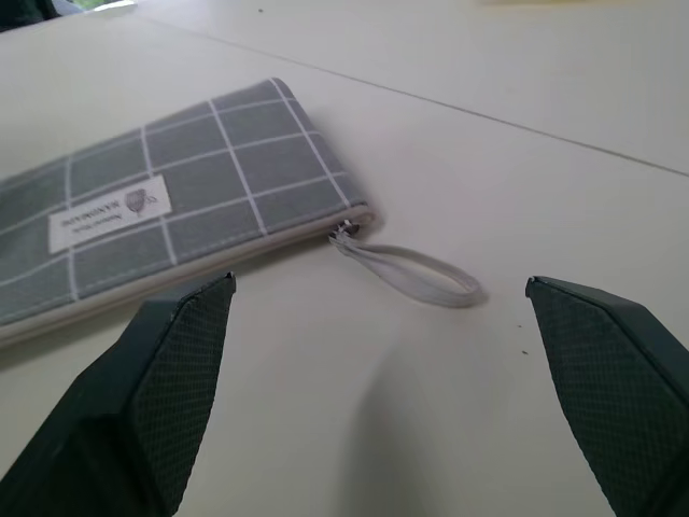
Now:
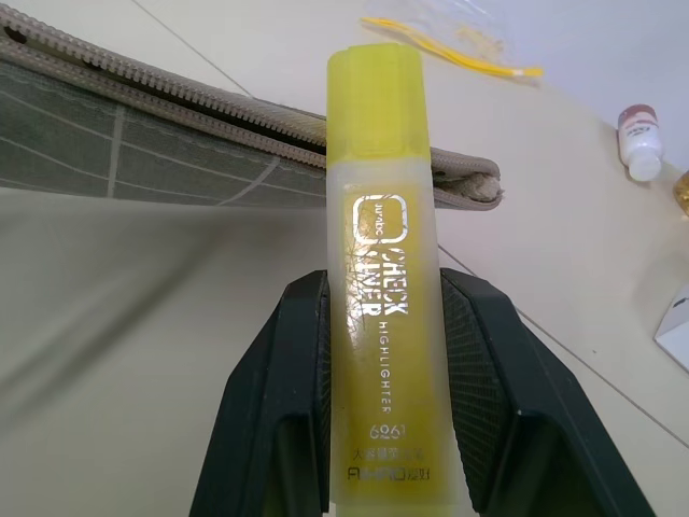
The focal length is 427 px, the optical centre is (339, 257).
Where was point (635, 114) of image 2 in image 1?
out of view
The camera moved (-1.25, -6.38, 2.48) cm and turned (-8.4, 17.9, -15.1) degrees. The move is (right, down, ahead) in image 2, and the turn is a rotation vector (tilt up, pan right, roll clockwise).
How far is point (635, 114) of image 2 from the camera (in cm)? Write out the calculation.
In image 1: out of view, so can't triangulate
Depth by eye ≈ 47.6 cm
